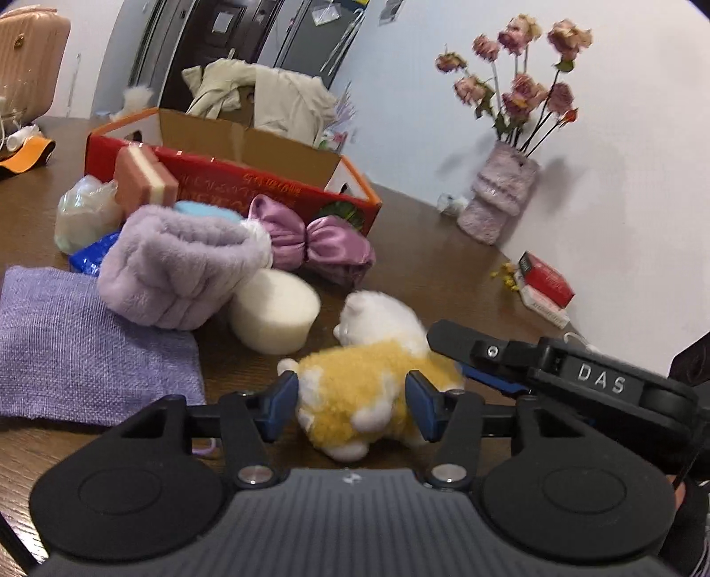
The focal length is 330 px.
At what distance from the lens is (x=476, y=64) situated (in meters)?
0.915

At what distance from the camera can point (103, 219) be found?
0.194 metres

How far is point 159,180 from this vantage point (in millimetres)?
204

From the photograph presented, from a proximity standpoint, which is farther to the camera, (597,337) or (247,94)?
(247,94)

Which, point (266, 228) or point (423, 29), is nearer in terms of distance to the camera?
point (266, 228)

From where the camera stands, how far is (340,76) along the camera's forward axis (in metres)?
2.420

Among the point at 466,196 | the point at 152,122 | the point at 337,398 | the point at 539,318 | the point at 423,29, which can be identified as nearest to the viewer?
the point at 337,398

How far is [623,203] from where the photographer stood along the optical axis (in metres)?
0.480

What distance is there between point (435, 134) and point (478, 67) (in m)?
0.321

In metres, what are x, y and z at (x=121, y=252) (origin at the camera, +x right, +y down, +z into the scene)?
(-0.111, -0.021, 0.129)

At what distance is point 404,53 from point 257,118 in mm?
1009

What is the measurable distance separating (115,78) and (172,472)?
3396 mm

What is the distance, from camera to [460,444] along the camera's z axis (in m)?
0.069

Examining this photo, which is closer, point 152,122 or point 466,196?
point 152,122

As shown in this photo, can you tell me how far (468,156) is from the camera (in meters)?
0.940

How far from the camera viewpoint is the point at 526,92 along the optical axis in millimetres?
508

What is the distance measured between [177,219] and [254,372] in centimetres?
10.5

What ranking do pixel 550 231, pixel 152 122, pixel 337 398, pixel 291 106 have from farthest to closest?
pixel 291 106 > pixel 550 231 > pixel 152 122 > pixel 337 398

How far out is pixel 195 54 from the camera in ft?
10.436

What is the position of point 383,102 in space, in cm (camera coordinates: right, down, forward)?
(15.7, -104.2, 157.0)

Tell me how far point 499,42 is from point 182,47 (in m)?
4.594

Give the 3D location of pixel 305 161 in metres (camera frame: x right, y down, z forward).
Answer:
(-0.079, -0.221, 0.511)

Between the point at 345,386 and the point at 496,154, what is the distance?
28.41 inches
